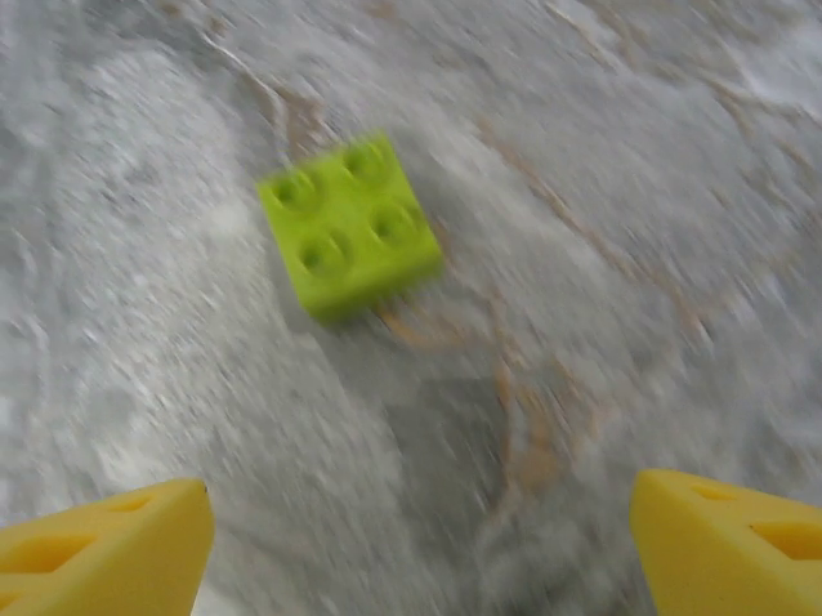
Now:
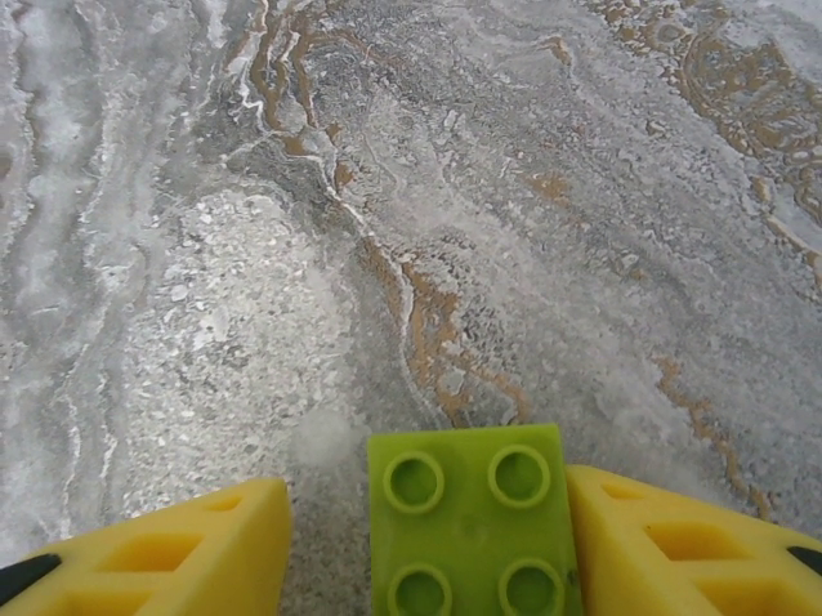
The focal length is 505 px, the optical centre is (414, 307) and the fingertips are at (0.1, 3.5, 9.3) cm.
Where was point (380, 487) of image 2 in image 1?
[274, 204]
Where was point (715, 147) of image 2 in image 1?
out of view
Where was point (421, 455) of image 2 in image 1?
[296, 179]
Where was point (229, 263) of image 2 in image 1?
[132, 107]
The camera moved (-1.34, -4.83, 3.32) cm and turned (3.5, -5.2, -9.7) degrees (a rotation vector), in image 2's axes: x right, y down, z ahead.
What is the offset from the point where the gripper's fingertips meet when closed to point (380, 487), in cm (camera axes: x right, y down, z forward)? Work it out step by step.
In image 1: (274, 204)
Lens distortion: small
Corrected for the turn = (274, 204) rotated by (-3.5, 5.2, 9.7) degrees = (339, 220)
Parallax in y = 220 - 487 = -267 px
Pixels from centre = 220 - 307 = -87 px
Depth = (focal length × move down - pixels from centre × move ahead) / parallax = (505 × (-4.83) - (-87) × 3.32) / (-267) = (-2439.15 - (-288.84)) / (-267) = -2150.31 / (-267) = 8.1 cm
Right of the camera = (x - centre x) × depth / focal length = (380 - 414) × 8.1 / 505 = -0.5 cm
Down from the camera = (y - centre y) × depth / focal length = (487 - 307) × 8.1 / 505 = 2.9 cm
From the fingertips = (right, down, depth) - fingertips = (-0.5, 2.9, 8.1) - (0.1, 3.5, 9.3) = (-0.6, -0.6, -1.2) cm
Is that point where the fingertips would close? maybe
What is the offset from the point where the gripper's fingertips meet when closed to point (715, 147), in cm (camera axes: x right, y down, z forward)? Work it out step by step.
In image 1: out of view, so can't triangulate
Depth ≈ 11.4 cm
Right of the camera = (x - centre x) × depth / focal length = (715 - 414) × 11.4 / 505 = 6.8 cm
Down from the camera = (y - centre y) × depth / focal length = (147 - 307) × 11.4 / 505 = -3.6 cm
From the fingertips = (right, down, depth) - fingertips = (6.8, -3.6, 11.4) - (0.1, 3.5, 9.3) = (6.7, -7.1, 2.1) cm
Is that point where the fingertips would close? no
